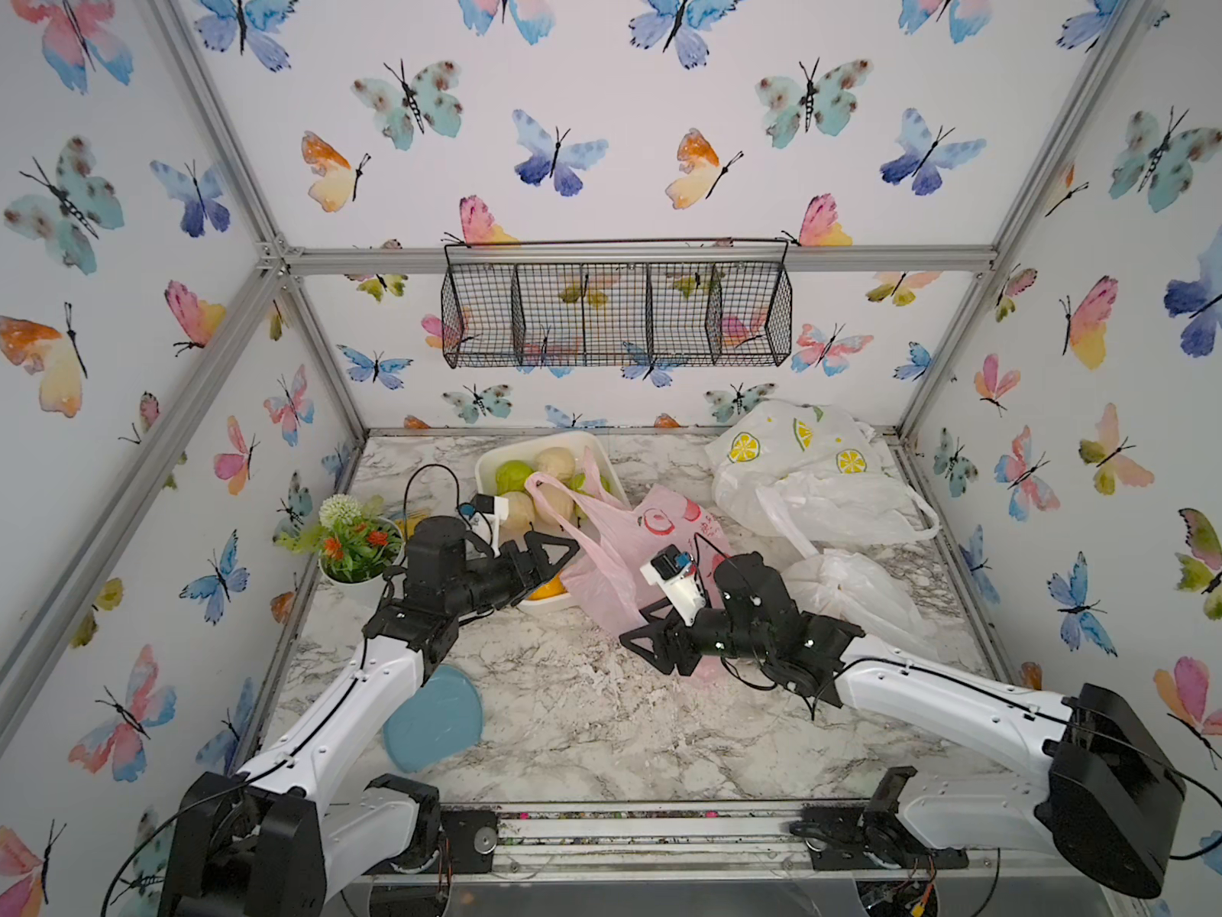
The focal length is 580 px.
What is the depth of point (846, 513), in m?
1.067
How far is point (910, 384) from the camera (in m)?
1.179
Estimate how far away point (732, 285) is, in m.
0.971
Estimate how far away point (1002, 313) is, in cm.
97.7
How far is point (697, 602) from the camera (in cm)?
70.6
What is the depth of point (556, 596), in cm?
91.0
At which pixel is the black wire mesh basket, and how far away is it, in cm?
(731, 302), 99.5 cm
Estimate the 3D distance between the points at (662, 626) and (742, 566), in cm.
12.5
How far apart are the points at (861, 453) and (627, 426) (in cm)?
48.0
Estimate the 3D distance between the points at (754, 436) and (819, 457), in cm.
15.5
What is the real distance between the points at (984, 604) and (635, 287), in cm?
83.4
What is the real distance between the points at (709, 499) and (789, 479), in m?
0.159
